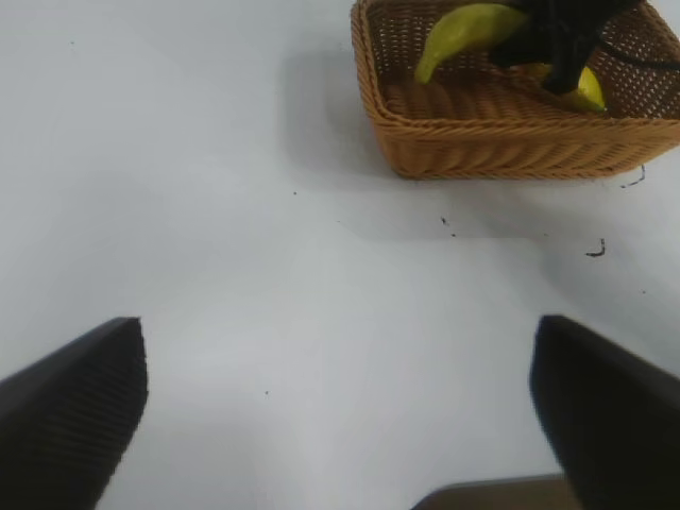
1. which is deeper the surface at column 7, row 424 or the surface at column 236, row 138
surface at column 236, row 138
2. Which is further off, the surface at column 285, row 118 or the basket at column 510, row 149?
surface at column 285, row 118
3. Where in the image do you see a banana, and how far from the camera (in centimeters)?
column 468, row 30, 42.1 cm
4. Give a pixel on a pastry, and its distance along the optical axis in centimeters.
Not in view.
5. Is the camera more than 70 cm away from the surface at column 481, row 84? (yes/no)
No.
